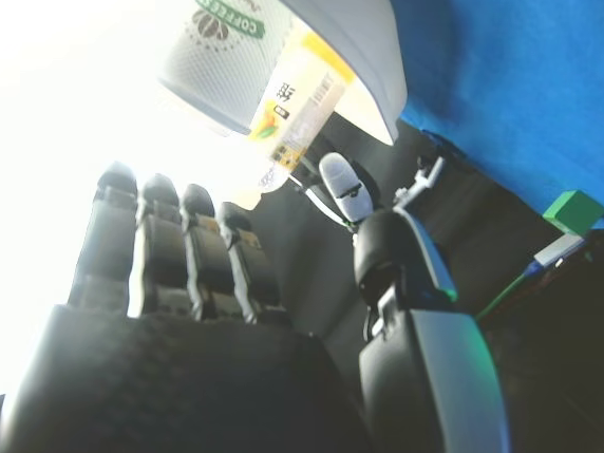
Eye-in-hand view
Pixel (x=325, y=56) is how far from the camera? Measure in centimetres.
Somewhere near 31.6 centimetres.
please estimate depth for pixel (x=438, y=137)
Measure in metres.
Depth: 0.399 metres.
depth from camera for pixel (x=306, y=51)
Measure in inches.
That's 12.4 inches.
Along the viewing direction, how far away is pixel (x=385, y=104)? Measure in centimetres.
Pixel (x=385, y=104) sits about 24.0 centimetres away.
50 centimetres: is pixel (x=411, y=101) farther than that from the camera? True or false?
False.
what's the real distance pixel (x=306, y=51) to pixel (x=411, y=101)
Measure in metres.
Estimated: 0.117 metres.
